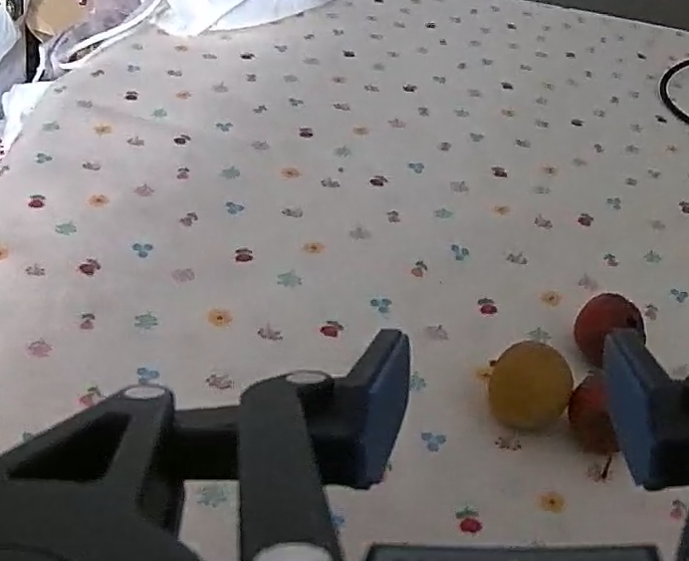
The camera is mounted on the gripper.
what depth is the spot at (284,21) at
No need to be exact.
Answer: approximately 42cm
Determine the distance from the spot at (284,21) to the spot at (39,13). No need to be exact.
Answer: approximately 132cm
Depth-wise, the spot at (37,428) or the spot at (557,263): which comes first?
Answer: the spot at (37,428)
